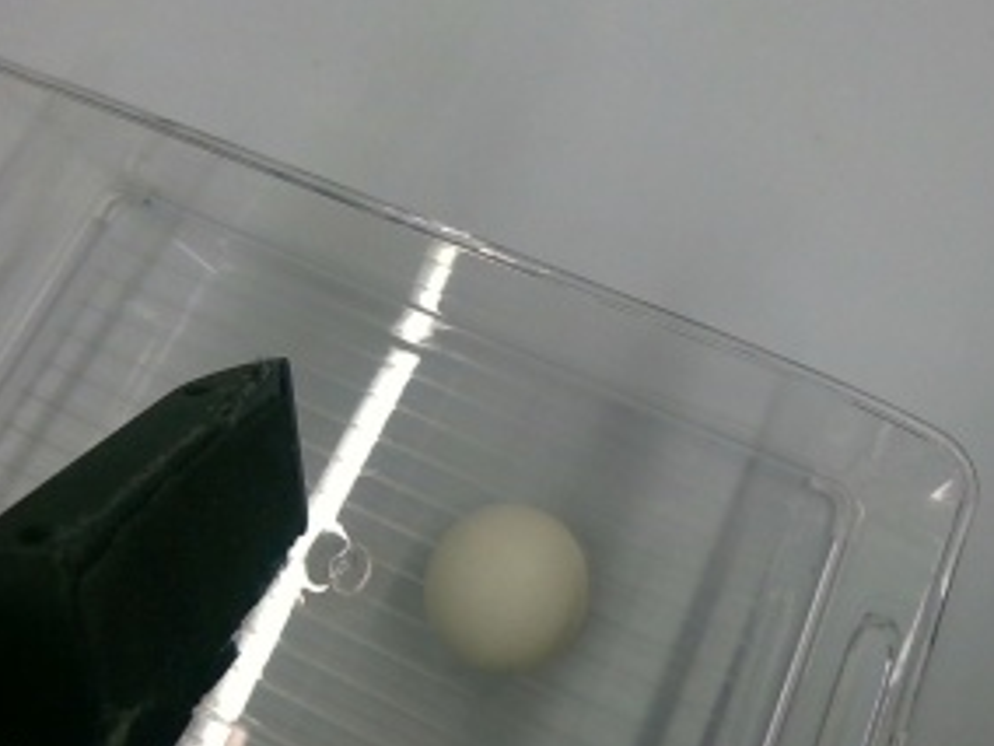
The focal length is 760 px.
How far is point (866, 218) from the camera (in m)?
0.246
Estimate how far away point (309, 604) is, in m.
0.220
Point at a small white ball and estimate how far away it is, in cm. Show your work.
Pixel: (505, 586)
Endpoints: (425, 588), (589, 588)
Span in pixels = 589 - 425 = 164 px
Real span ~ 4.3 cm
Distance = focal length * real span / span in pixels = 760 * 4.3 / 164 = 19.9 cm
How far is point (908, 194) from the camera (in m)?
0.248
